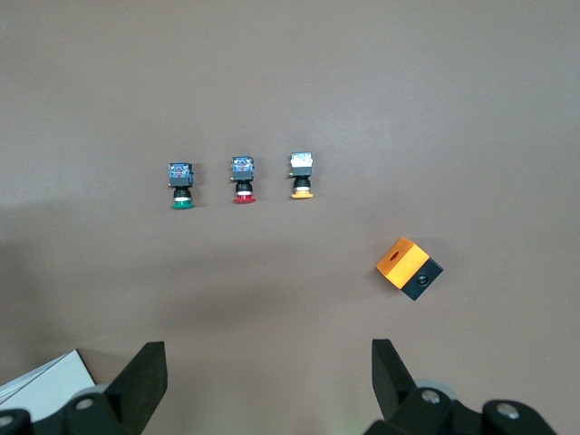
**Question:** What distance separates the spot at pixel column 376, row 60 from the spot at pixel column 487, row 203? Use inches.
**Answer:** 12.6

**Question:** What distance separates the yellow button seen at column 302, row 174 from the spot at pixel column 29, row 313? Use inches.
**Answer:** 22.9

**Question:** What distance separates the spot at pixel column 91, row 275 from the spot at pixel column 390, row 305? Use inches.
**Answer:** 22.1

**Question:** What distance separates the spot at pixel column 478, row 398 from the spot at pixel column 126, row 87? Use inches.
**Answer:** 34.3

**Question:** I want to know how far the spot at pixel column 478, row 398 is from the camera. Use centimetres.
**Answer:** 66.9

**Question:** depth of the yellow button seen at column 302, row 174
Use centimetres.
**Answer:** 60.1

